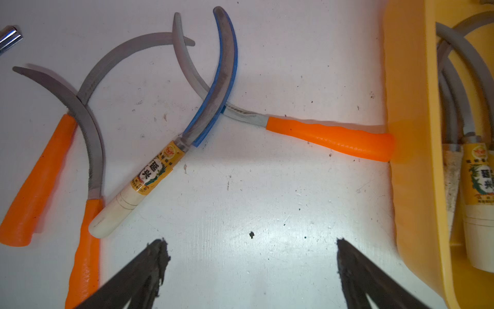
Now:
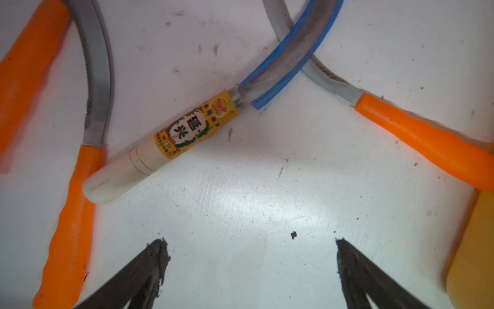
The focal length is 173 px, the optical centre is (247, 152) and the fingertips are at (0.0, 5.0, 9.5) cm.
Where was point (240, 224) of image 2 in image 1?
[207, 235]
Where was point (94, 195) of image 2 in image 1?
[96, 231]
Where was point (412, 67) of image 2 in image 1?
[299, 90]
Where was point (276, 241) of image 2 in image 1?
[239, 243]
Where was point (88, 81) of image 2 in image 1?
[89, 157]
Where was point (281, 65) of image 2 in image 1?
[206, 115]
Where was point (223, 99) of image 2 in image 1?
[170, 146]
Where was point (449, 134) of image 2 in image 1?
[339, 128]
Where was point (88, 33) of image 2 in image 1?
[87, 129]
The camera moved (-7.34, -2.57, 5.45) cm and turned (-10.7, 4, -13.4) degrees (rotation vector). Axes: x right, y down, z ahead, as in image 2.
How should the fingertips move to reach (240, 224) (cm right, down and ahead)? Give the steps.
Same point in image 1: (207, 235)
Lens distortion: small
Without the rotation = (207, 235) rotated by (10.7, -4, 13.4) degrees = (183, 188)
Parallax in x = 183 - 240 = -57 px
Pixels from centre = 183 - 247 = -64 px
Depth = (focal length × move right - pixels from centre × move ahead) / parallax = (173 × (-7.34) - (-64) × 5.45) / (-57) = (-1269.82 - (-348.8)) / (-57) = -921.02 / (-57) = 16.2 cm
Right of the camera ≈ -0.6 cm
Down from the camera ≈ 6.4 cm
Offset = (right, down, depth) - fingertips = (-0.6, 6.4, 16.2) - (0.0, 5.0, 9.5) = (-0.6, 1.4, 6.7) cm
Between the fingers? no
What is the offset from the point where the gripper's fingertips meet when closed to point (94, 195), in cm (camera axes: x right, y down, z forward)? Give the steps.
Same point in image 1: (96, 231)
Lens distortion: small, but non-square pixels can throw off triangulation
Depth ≈ 12.8 cm
Right of the camera ≈ -11.3 cm
Down from the camera ≈ 3.0 cm
Offset = (right, down, depth) - fingertips = (-11.3, 3.0, 12.8) - (0.0, 5.0, 9.5) = (-11.3, -2.0, 3.3) cm
Between the fingers? no
